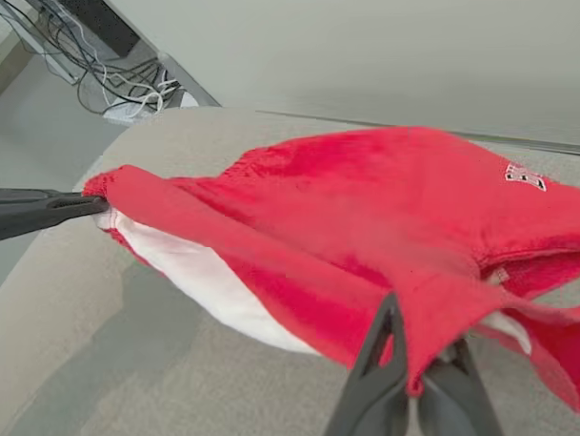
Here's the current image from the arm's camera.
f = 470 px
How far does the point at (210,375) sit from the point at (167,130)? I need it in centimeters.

35.8 centimetres

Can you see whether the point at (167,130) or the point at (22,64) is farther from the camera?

The point at (22,64)

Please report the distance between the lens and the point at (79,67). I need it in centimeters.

175.6 centimetres

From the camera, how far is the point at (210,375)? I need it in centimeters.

35.9 centimetres

